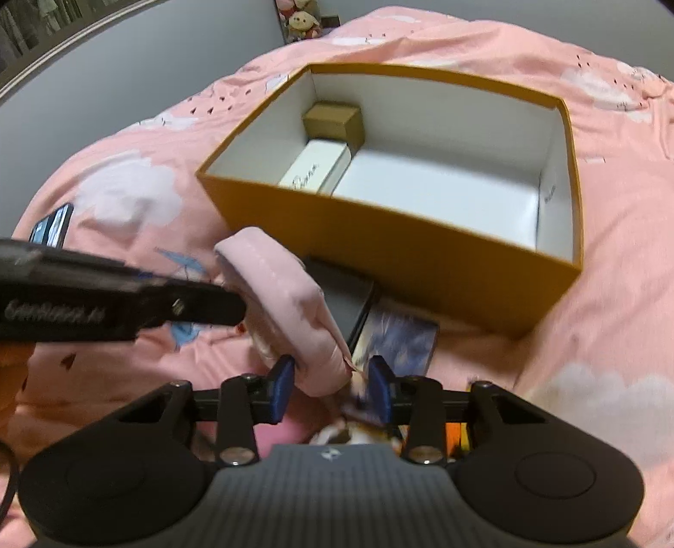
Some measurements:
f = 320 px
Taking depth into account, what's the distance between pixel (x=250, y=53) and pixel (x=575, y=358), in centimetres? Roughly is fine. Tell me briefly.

Estimated: 207 centimeters.

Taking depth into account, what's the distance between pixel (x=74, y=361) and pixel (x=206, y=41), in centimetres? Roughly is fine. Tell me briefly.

Estimated: 176 centimeters.

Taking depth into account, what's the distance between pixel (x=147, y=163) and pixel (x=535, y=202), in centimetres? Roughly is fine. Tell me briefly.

Estimated: 42 centimeters.

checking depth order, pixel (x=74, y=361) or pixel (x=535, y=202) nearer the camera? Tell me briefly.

Should be pixel (x=74, y=361).

